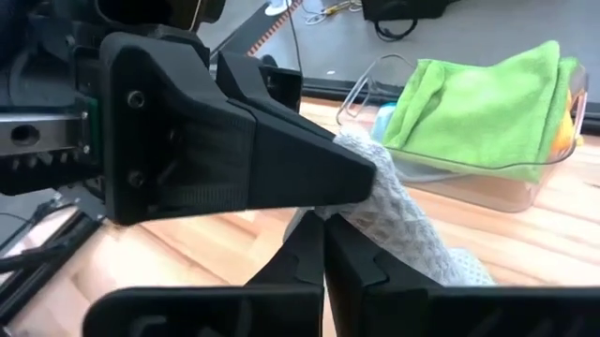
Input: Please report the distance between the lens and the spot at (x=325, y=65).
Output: 235.1 centimeters.
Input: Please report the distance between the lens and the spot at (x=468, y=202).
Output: 39.1 centimeters.
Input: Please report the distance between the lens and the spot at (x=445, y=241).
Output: 36.9 centimeters.
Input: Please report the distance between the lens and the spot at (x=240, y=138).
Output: 8.9 centimeters.
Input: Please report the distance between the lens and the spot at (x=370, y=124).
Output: 53.6 centimeters.
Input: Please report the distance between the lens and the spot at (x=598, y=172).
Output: 36.3 centimeters.
